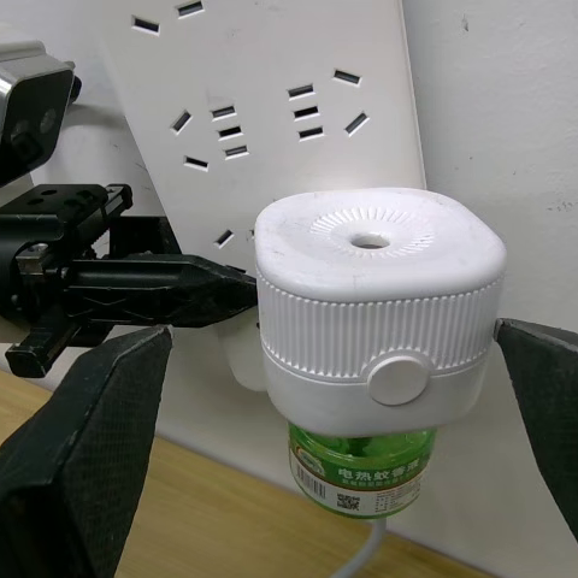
Wider than 100 mm? I mean the white mosquito repellent heater at (x=373, y=314). Yes or no?
Answer:
No.
Out of the white mosquito repellent heater at (x=373, y=314) and the green liquid bottle at (x=360, y=464), which is closer in?
Answer:
I'd say the white mosquito repellent heater.
